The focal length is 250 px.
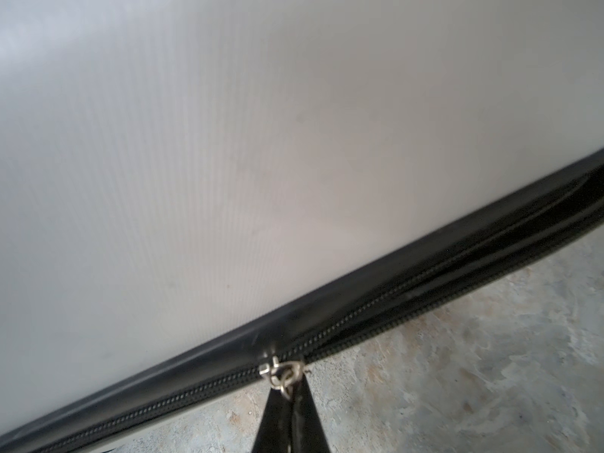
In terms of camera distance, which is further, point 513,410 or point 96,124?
point 513,410

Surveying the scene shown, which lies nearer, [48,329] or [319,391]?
[48,329]

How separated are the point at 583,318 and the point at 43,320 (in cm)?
26.8

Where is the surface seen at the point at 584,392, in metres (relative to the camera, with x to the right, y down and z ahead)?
(0.163, 0.090, 0.154)

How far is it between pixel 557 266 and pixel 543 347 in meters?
0.055

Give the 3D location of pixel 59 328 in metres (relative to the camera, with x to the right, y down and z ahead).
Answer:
(-0.060, 0.024, 0.057)

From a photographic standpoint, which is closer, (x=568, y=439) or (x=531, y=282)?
(x=568, y=439)

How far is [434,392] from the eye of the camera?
165mm

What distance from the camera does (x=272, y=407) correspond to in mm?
67

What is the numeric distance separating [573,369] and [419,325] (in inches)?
3.29

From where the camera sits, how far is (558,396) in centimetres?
15.5

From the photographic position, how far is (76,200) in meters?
0.045

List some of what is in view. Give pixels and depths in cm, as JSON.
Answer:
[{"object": "metal slider", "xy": [281, 370], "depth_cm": 7.8}]

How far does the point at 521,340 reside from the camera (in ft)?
0.561

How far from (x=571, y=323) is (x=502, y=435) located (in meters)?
0.080

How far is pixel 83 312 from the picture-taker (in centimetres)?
5.7

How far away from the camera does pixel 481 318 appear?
0.592 feet

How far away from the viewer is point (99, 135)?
43 mm
